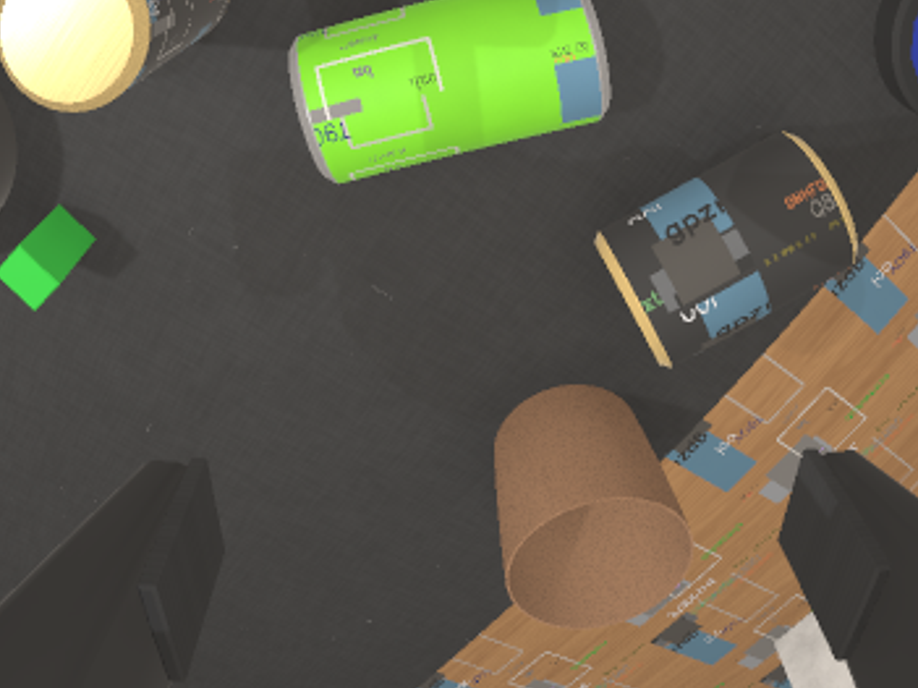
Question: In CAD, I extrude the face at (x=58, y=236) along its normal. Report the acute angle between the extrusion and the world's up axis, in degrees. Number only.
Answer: 90

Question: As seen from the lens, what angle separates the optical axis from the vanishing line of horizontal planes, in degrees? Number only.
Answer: 59

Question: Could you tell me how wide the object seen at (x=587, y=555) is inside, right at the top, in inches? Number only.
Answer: 3.7

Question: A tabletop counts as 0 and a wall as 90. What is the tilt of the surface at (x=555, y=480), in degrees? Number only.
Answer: 88

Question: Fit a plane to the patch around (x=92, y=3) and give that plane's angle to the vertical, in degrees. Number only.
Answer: 90

